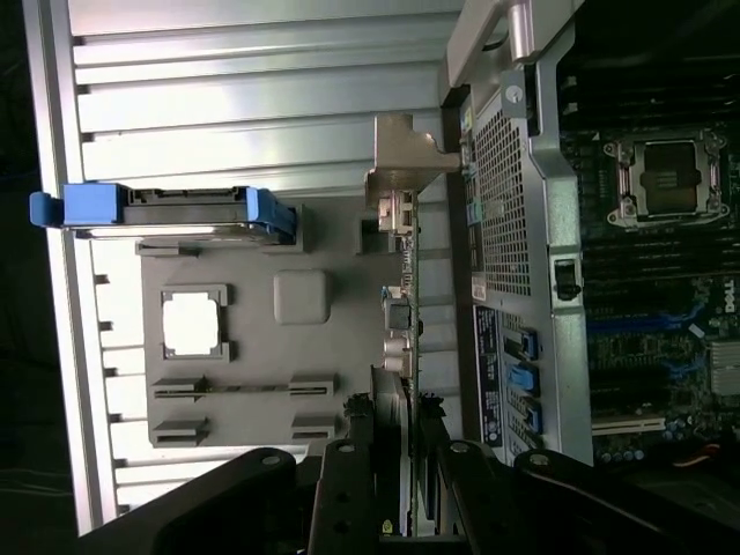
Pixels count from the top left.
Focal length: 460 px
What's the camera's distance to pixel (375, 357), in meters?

0.385 meters

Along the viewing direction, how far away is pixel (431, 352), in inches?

15.4 inches

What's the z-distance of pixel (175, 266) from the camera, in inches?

14.9 inches

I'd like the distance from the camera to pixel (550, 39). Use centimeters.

21.9 centimeters

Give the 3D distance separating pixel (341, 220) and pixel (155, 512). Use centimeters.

31.5 centimeters

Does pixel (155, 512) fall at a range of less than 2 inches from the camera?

no

